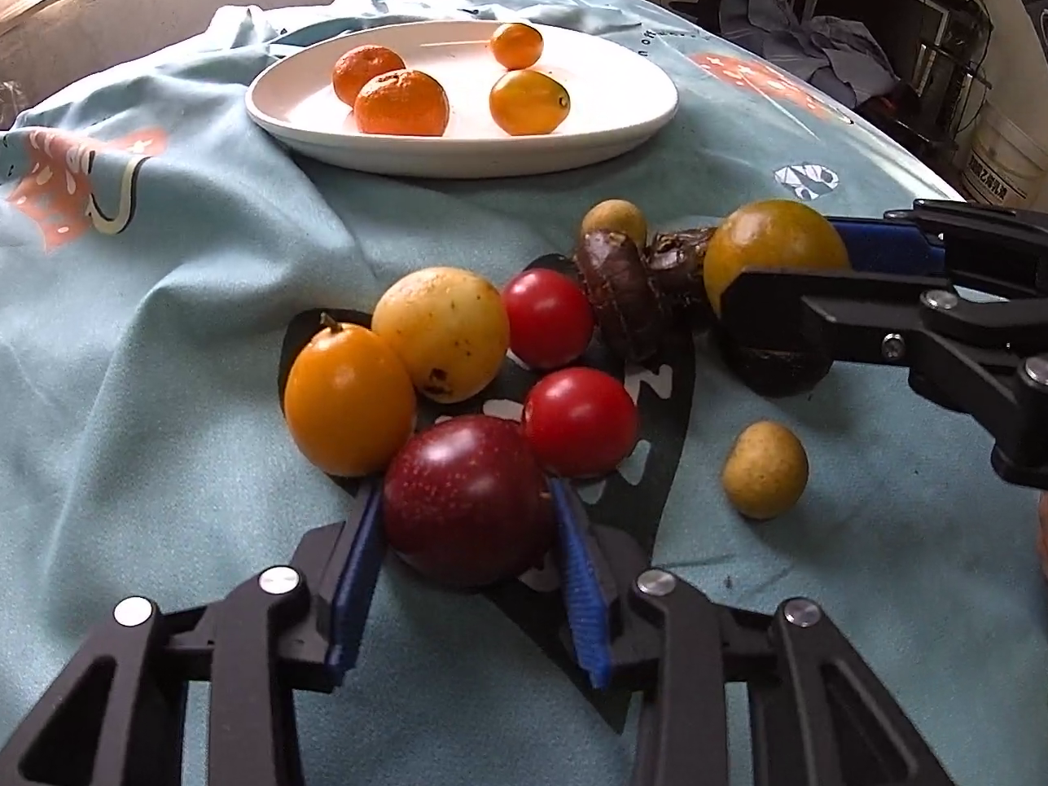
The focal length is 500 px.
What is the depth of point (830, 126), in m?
0.296
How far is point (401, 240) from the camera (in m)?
0.184
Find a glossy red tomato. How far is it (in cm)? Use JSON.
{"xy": [581, 418], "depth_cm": 11.9}
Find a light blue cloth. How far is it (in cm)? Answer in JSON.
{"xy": [60, 428], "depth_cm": 13.2}
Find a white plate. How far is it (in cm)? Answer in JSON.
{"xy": [621, 98], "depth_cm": 27.7}
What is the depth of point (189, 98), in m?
0.254
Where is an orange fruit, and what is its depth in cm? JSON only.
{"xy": [350, 396], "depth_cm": 11.4}
